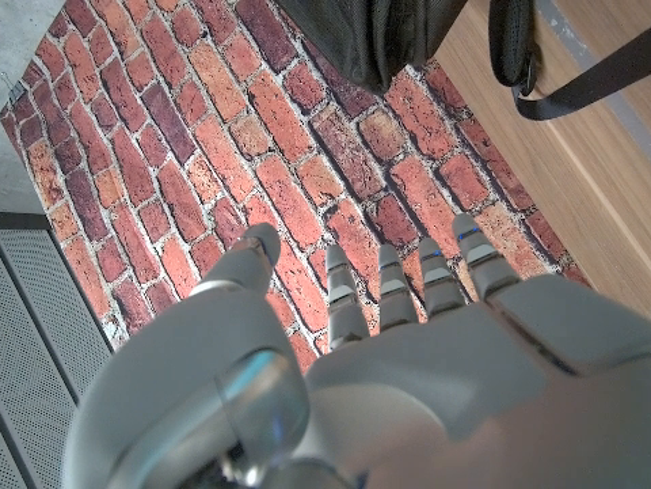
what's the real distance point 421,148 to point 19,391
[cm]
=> 145.4 cm.
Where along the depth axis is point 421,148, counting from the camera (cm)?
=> 51.9 cm.
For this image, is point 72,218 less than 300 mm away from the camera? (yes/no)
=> No.
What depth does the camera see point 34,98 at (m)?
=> 0.862 m.
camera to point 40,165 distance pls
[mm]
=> 810 mm.
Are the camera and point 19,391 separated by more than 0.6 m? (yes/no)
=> Yes.
